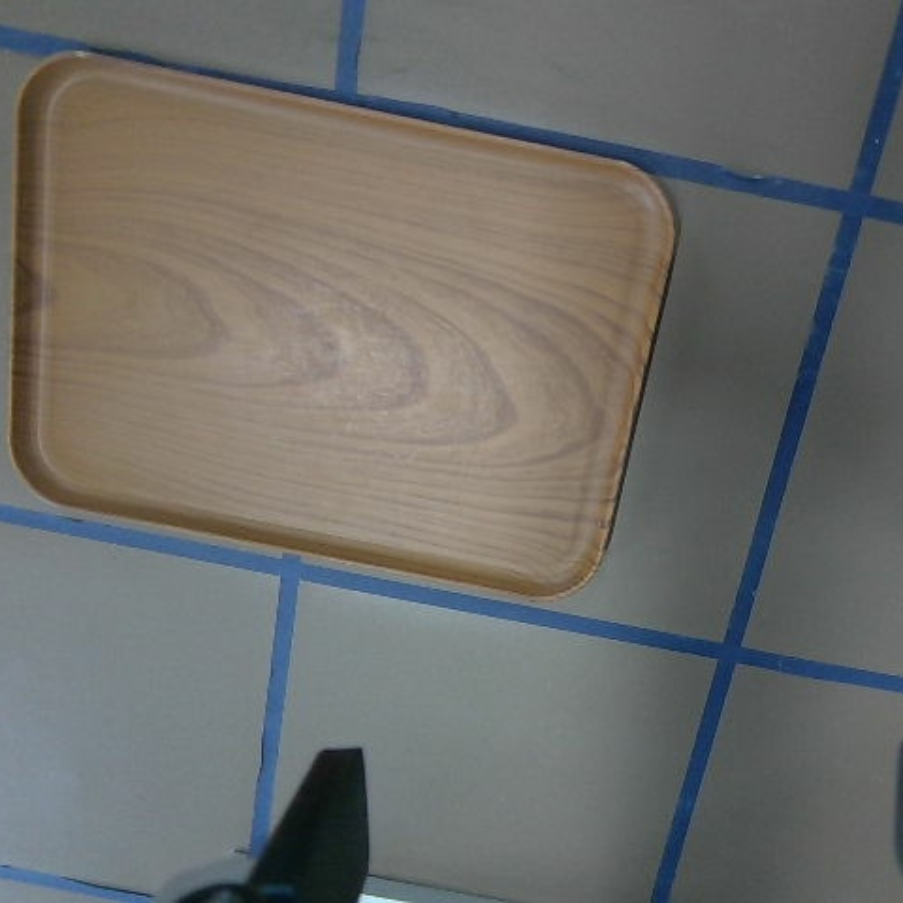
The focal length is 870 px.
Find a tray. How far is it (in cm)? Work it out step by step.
Pixel: (333, 330)
Edges: (16, 266), (639, 395)
Apparent size = sqrt((639 - 16)^2 + (395 - 266)^2) = 636 px
Physical size ≈ 31.4 cm
Distance = focal length * physical size / apparent size = 870 * 31.4 / 636 = 43.0 cm
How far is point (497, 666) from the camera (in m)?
0.486
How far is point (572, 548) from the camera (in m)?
0.462
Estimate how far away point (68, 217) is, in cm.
42.3
